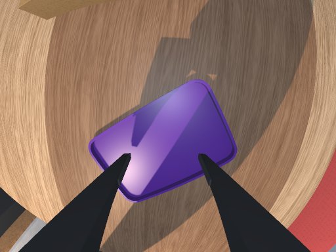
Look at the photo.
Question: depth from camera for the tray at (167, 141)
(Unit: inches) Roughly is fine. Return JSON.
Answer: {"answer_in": 6}

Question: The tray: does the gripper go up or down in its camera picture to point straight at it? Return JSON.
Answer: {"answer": "up"}

